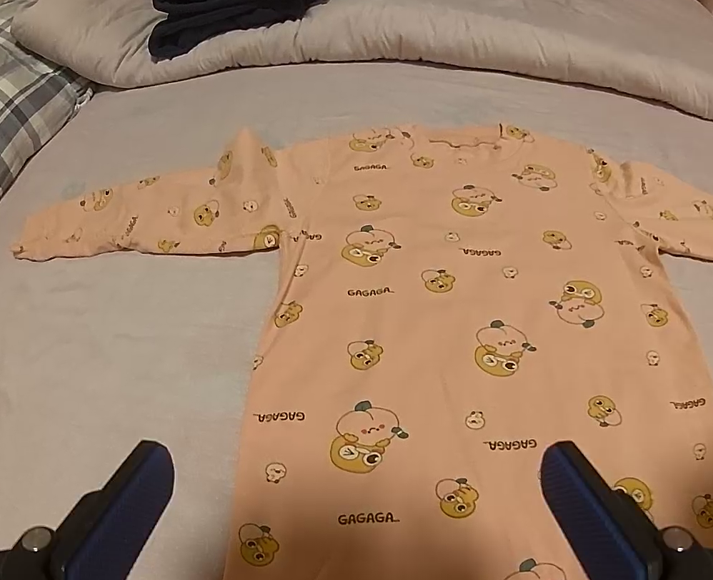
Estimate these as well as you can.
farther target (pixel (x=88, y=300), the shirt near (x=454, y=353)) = pixel (x=88, y=300)
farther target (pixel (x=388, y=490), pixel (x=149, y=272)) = pixel (x=149, y=272)
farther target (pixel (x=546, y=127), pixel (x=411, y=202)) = pixel (x=546, y=127)
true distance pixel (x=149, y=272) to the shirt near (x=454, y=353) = 255 millimetres
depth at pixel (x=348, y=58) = 572 millimetres
